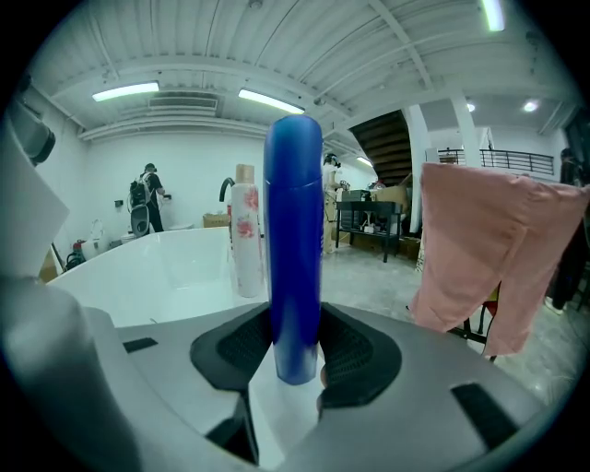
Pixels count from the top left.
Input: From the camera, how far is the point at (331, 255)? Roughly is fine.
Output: 213 centimetres.
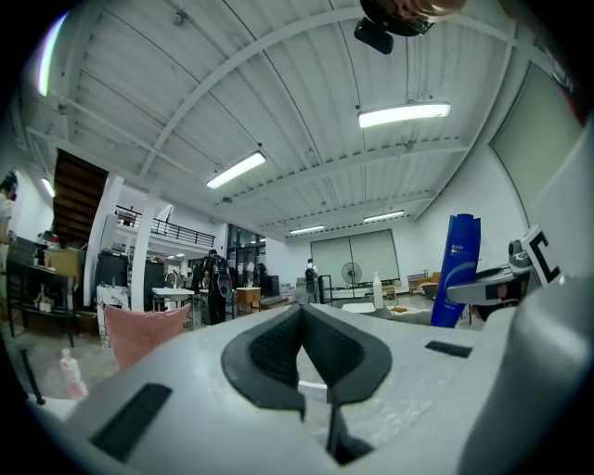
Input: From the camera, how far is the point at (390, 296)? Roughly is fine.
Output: 378 centimetres.
